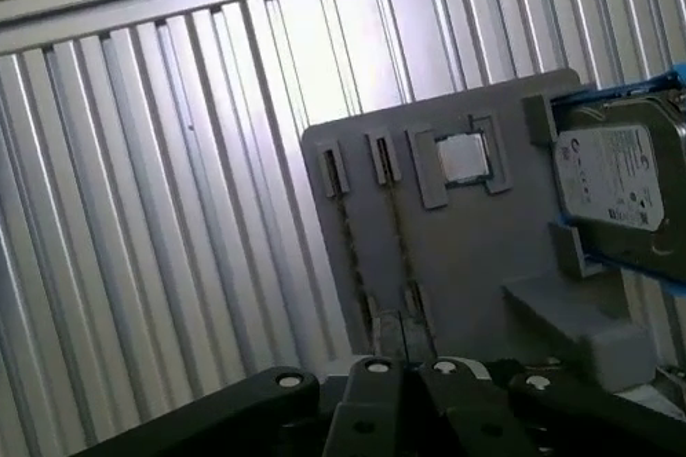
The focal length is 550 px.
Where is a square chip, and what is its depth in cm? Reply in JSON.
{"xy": [459, 157], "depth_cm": 38.2}
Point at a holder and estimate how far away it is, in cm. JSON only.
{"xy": [470, 251], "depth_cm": 39.0}
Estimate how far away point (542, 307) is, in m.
0.334
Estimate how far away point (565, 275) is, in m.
0.396
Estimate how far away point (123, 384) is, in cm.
38.3
